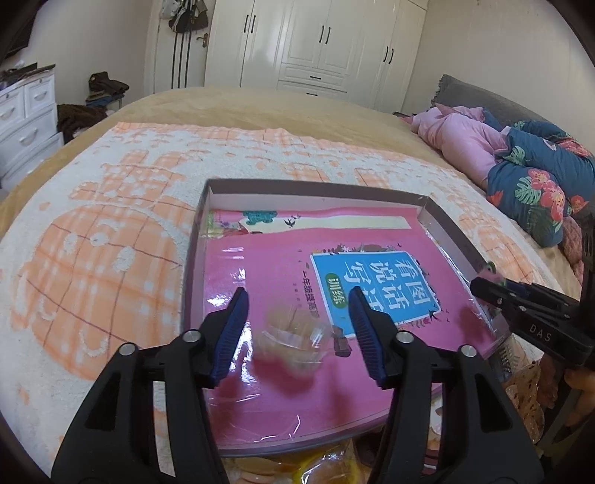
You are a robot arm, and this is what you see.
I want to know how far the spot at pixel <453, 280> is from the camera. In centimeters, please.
22.6 centimeters
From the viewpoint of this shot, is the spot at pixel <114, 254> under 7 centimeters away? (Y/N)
N
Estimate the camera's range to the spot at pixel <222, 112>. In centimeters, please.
59.8 centimeters
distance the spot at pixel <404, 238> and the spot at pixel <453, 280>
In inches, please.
3.3 inches
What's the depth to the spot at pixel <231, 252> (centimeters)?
19.8 centimeters
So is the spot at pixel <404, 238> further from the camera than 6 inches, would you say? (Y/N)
Y
